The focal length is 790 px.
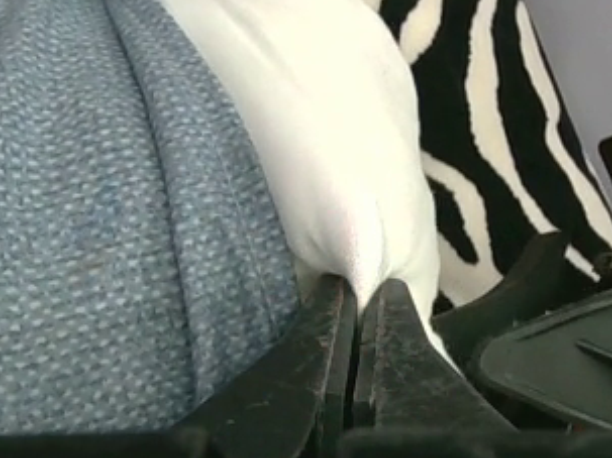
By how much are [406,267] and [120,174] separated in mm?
54

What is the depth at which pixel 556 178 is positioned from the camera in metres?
0.590

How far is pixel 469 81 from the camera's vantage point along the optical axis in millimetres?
571

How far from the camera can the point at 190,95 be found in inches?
5.80

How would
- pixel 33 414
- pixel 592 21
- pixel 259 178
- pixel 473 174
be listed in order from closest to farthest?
1. pixel 33 414
2. pixel 259 178
3. pixel 473 174
4. pixel 592 21

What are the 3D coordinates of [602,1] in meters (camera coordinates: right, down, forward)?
(0.281, -0.217, 0.716)

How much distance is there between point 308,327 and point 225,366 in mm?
24

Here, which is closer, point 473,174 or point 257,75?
point 257,75

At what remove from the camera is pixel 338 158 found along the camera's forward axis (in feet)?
0.477

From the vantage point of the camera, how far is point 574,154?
637mm

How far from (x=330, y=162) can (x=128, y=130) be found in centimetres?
3.6

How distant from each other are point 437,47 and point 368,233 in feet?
1.492

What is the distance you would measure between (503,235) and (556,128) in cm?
14.1

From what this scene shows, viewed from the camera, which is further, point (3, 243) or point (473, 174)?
point (473, 174)

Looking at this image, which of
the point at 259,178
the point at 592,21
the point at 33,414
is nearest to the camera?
the point at 33,414

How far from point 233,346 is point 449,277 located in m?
0.397

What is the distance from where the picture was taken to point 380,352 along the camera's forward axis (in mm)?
103

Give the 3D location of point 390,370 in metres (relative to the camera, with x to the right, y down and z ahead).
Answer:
(0.010, 0.017, 0.096)

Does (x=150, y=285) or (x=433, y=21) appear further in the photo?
(x=433, y=21)

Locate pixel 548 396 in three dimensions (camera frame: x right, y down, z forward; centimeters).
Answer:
(7.3, 5.0, 23.2)

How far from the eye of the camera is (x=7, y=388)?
121 millimetres

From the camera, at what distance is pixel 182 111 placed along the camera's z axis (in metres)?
0.144

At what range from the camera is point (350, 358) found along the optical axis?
0.342 ft
